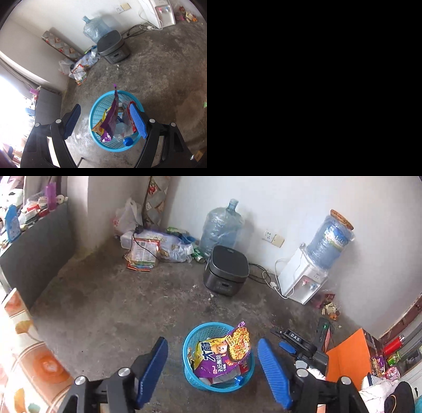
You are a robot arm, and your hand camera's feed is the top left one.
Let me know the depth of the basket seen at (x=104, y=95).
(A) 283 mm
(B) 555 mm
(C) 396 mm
(C)
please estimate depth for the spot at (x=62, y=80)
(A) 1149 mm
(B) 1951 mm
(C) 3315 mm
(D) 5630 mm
(A)
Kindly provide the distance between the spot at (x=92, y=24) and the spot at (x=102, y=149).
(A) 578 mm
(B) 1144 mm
(B)
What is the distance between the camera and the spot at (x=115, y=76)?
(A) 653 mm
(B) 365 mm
(A)
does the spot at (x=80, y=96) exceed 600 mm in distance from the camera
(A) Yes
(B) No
(A)
